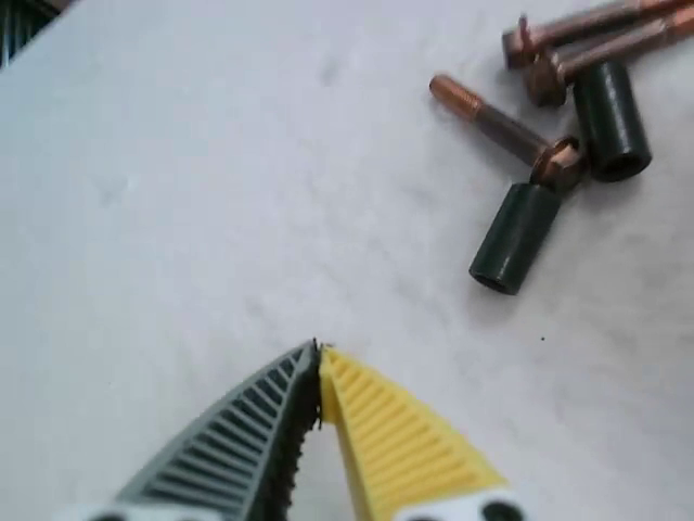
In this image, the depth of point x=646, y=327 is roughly 16 cm.
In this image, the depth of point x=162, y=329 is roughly 27 cm.
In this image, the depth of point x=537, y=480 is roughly 16 cm.
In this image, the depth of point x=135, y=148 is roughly 34 cm.
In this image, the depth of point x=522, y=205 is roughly 17 cm.
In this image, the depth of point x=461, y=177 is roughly 21 cm.
